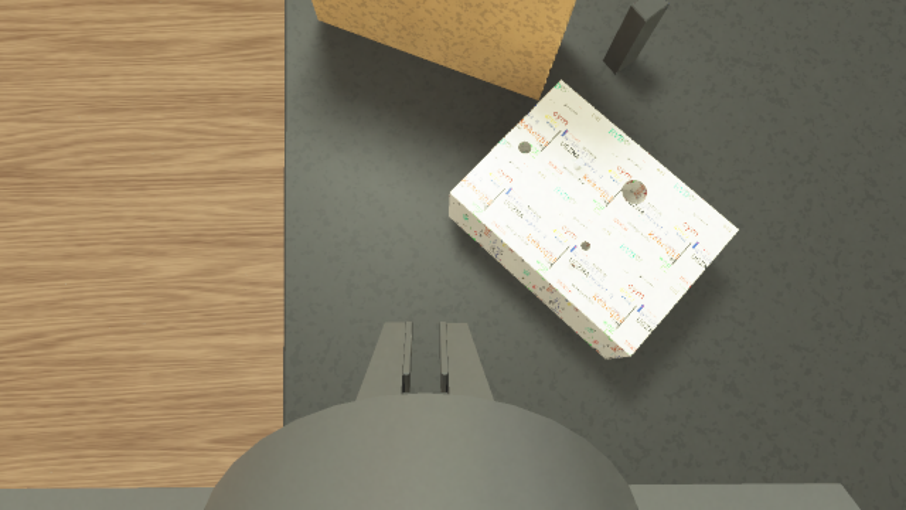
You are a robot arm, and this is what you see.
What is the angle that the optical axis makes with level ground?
78°.
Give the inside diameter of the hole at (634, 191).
0.017 metres.
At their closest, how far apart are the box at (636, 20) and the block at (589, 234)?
0.061 metres.
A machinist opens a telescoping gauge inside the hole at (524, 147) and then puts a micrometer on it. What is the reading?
0.009 metres.
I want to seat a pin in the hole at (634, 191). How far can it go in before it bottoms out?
0.021 metres.
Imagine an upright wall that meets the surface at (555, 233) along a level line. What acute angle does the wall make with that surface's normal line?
0°.
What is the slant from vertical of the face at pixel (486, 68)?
0°.
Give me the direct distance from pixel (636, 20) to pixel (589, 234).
0.149 metres.
